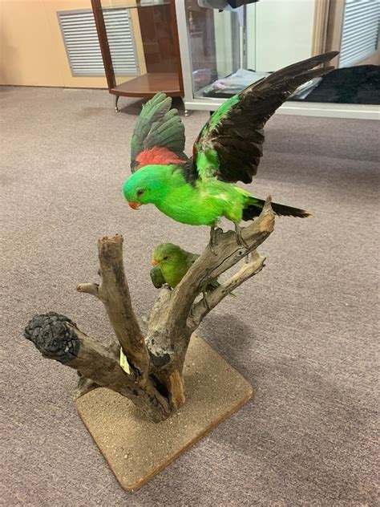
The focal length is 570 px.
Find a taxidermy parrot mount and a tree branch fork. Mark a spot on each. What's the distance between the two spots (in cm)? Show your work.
Taxidermy parrot mount: pixel (192, 273), depth ≈ 93.9 cm
Tree branch fork: pixel (162, 322), depth ≈ 97.3 cm
Difference across the image ≈ 9.8 cm
Depth difference = 97.3 − 93.9 = 3.4 cm
Straight-line distance = √(difference across the image² + depth difference²) = √(9.8² + 3.4²) = 10.4 cm
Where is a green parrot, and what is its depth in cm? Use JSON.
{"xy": [211, 152], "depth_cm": 88.6}
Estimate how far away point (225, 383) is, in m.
1.08
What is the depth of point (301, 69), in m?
0.83
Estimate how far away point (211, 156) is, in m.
0.89
